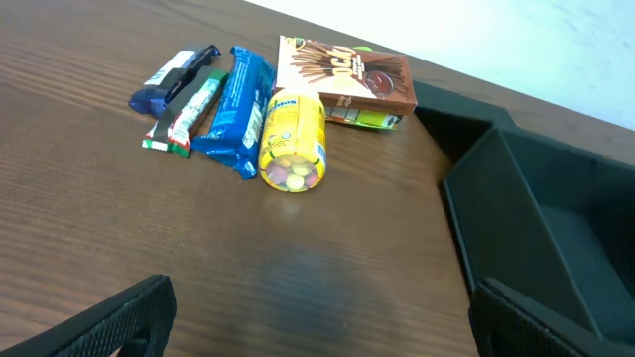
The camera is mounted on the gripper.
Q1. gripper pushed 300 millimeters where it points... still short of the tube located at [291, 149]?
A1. no

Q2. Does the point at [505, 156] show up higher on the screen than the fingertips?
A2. Yes.

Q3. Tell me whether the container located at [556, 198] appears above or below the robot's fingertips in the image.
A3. In the image, the container located at [556, 198] is above the robot's fingertips.

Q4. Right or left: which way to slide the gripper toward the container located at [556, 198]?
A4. That's right.

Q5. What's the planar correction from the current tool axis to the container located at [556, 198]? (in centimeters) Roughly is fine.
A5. It's 27 centimeters to the right and 11 centimeters down.

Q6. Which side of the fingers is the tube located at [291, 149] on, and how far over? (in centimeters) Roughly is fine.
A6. About 2 centimeters to the left, I think.

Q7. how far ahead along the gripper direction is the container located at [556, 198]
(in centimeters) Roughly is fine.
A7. About 24 centimeters, forward only.

